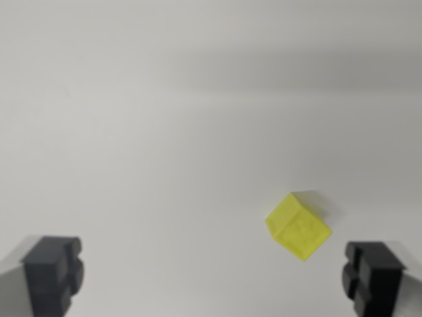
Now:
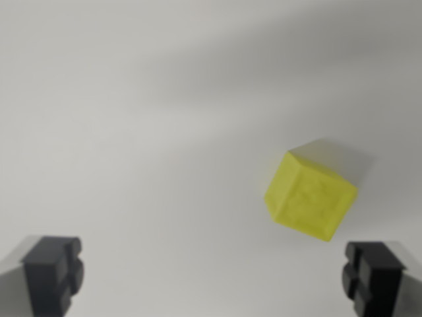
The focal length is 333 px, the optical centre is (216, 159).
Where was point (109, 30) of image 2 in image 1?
[196, 80]
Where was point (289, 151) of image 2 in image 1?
[291, 193]
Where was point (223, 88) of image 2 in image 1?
[260, 139]
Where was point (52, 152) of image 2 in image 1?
[126, 149]
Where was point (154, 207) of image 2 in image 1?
[186, 207]
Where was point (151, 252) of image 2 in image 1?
[173, 239]
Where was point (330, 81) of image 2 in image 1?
[331, 154]
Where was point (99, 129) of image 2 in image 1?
[165, 143]
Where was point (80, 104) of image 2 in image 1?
[158, 122]
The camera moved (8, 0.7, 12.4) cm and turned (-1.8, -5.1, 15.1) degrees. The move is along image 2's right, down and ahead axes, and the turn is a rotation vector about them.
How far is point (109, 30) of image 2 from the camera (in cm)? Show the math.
Same point in image 1: (196, 80)
Lens distortion: small
Without the rotation = (196, 80) rotated by (1.8, 5.1, -15.1) degrees = (204, 73)
Parallax in x = 204 − 109 = 95 px
Pixels from centre = 204 − 216 = -12 px
Depth = (focal length × move right − pixels from centre × move ahead) ÷ parallax = (333 × 8 − (-12) × 12.4) ÷ 95 = (2664 − (-148.8)) ÷ 95 = 2812.8 ÷ 95 = 29.6 cm
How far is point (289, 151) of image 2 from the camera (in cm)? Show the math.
Same point in image 1: (291, 193)
Lens distortion: small
Without the rotation = (291, 193) rotated by (1.8, 5.1, -15.1) degrees = (327, 158)
Parallax in x = 327 − 289 = 38 px
Pixels from centre = 327 − 216 = 111 px
Depth = (focal length × move right − pixels from centre × move ahead) ÷ parallax = (333 × 8 − 111 × 12.4) ÷ 38 = (2664 − 1376.4) ÷ 38 = 1287.6 ÷ 38 = 33.9 cm
